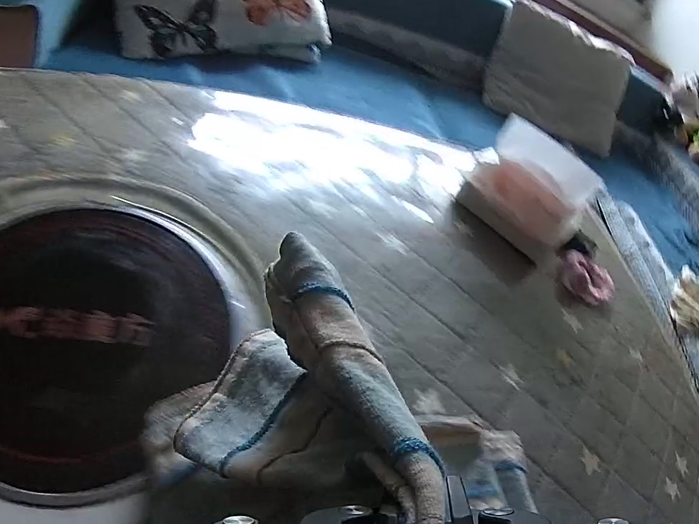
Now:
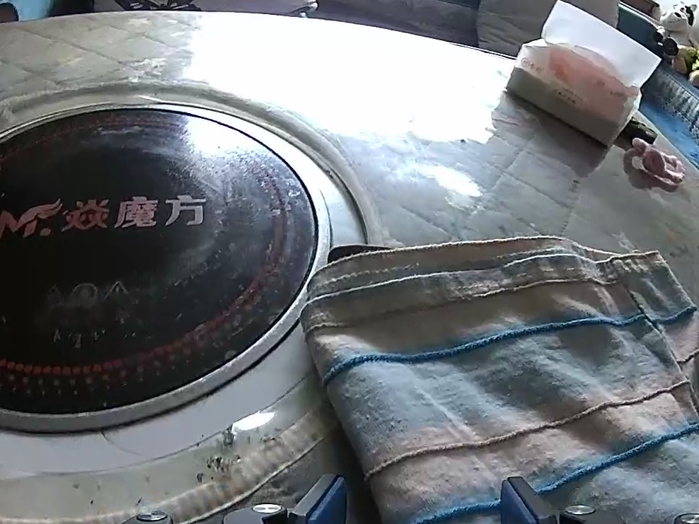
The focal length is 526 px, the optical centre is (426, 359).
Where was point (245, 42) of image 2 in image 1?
[219, 135]
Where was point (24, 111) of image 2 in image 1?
[19, 195]
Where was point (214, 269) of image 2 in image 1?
[149, 388]
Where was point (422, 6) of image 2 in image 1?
[434, 50]
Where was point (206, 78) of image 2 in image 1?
[175, 181]
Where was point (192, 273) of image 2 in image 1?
[133, 390]
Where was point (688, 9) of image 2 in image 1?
out of view
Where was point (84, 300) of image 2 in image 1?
[55, 403]
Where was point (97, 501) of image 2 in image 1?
out of view
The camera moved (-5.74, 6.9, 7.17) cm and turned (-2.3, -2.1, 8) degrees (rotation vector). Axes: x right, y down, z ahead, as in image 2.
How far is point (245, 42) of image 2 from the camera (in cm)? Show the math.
Match in image 1: (219, 135)
Lens distortion: too large to triangulate
Depth: about 37.6 cm
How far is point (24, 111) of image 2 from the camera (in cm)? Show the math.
Match in image 1: (19, 195)
Lens distortion: too large to triangulate
Depth: about 24.1 cm
